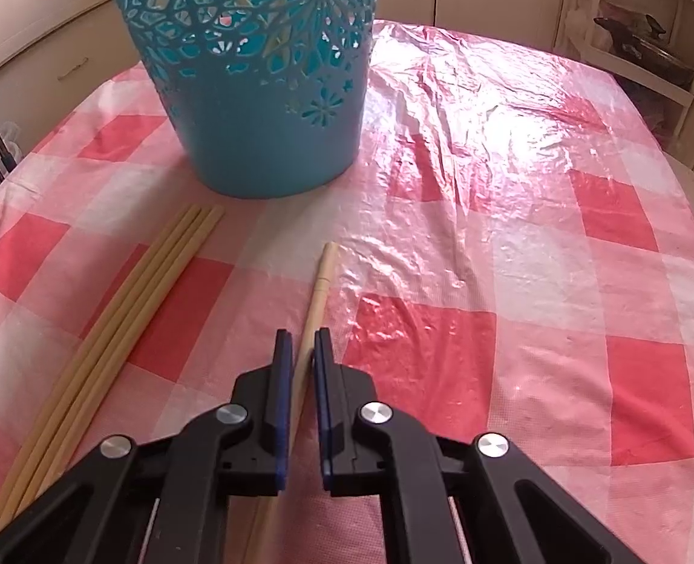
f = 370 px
From the camera's viewpoint, the closer of the checked tablecloth located at [515, 209] and the basket located at [256, 46] is the basket.
Out of point [288, 83] and point [75, 173], the one further from the camera is point [75, 173].
Of point [527, 169] and point [403, 252], the one in front from the camera's view is point [403, 252].
When point [269, 95] and point [232, 214] are compared by distance to the camera, the closer is point [269, 95].
Point [164, 144] lies at a distance from point [75, 173] of about 6.8 cm.
The estimated depth of point [164, 144] from the camera is 20.5 cm.
